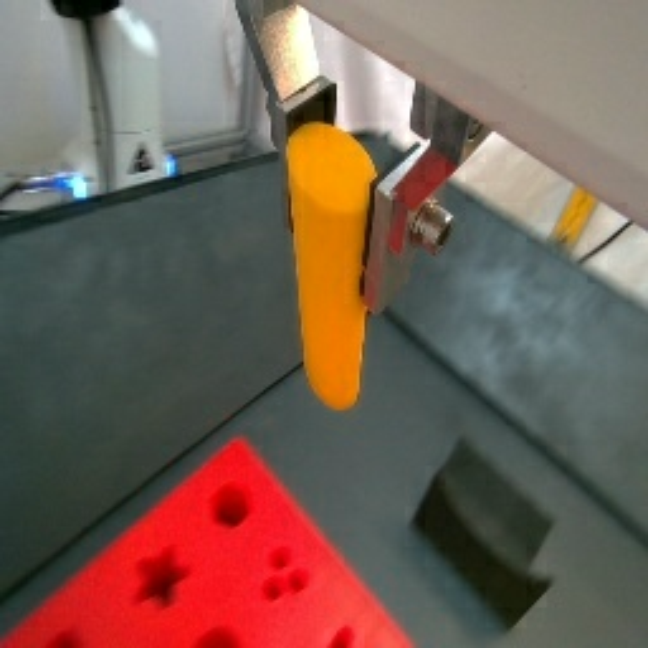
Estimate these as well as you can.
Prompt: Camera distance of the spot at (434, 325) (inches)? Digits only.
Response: 24.9

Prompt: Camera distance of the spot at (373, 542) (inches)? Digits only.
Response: 16.5

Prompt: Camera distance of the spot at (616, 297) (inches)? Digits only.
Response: 22.1

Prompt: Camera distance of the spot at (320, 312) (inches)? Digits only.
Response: 5.8

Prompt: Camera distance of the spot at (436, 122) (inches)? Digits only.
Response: 4.1

